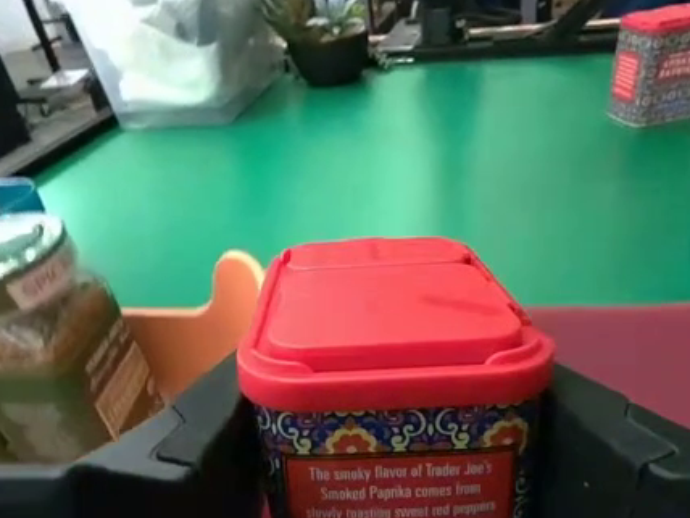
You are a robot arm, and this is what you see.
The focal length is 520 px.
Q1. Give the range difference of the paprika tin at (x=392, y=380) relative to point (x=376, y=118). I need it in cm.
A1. Roughly -49.0 centimetres

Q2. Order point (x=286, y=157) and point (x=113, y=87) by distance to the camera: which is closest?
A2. Point (x=286, y=157)

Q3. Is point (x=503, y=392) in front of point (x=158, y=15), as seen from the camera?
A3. Yes

